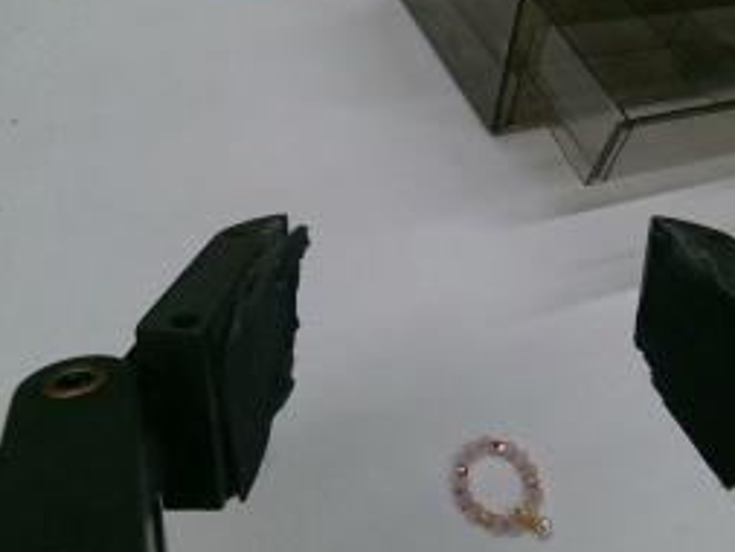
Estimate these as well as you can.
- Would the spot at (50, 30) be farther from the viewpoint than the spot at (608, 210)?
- yes
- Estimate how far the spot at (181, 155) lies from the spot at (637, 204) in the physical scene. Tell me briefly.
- approx 0.194 m
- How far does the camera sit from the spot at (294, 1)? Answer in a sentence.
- The depth is 0.344 m.
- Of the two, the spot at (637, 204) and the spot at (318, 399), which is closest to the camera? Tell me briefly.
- the spot at (318, 399)
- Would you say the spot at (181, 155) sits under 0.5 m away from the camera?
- yes
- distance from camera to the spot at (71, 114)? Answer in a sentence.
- The camera is 0.282 m from the spot at (71, 114).
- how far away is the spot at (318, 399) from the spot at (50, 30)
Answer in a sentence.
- It comes to 0.240 m.
